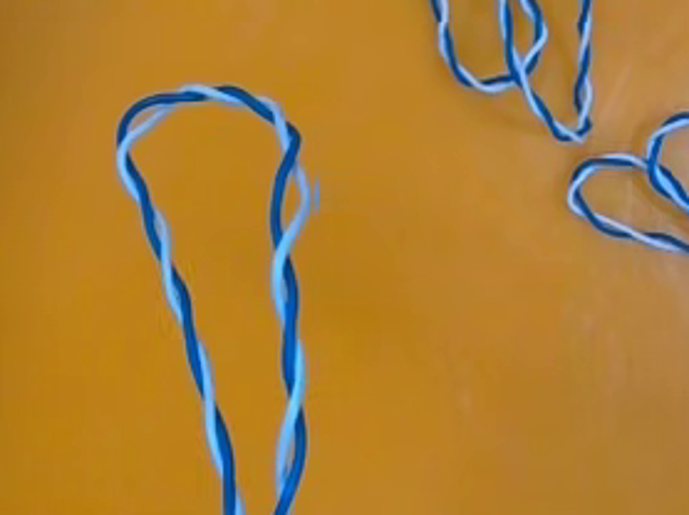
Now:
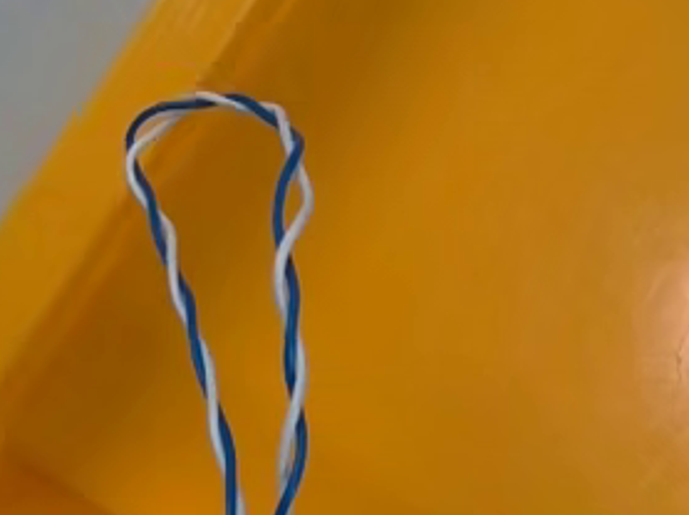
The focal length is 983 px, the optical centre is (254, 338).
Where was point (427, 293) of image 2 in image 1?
[116, 386]
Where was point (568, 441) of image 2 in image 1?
out of view
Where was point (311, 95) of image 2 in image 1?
out of view
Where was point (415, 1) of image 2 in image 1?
out of view
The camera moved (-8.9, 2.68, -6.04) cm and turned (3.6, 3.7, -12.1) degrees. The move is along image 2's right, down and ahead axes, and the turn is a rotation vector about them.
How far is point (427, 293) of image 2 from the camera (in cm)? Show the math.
Same point in image 1: (116, 386)
Lens distortion: small
With the camera's turn undone = (116, 386) rotated by (-3.6, -3.7, 12.1) degrees = (37, 411)
Parallax in x = 37 - 427 = -390 px
Pixels from centre = 37 - 254 = -217 px
Depth = (focal length · move right - pixels from centre · move ahead) / parallax = (983 · (-8.9) - (-217) · (-6.04)) / (-390) = (-8748.7 - 1310.68) / (-390) = -10059.38 / (-390) = 25.8 cm
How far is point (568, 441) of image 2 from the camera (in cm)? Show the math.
Same point in image 1: out of view, so can't triangulate
Depth ≈ 26.6 cm
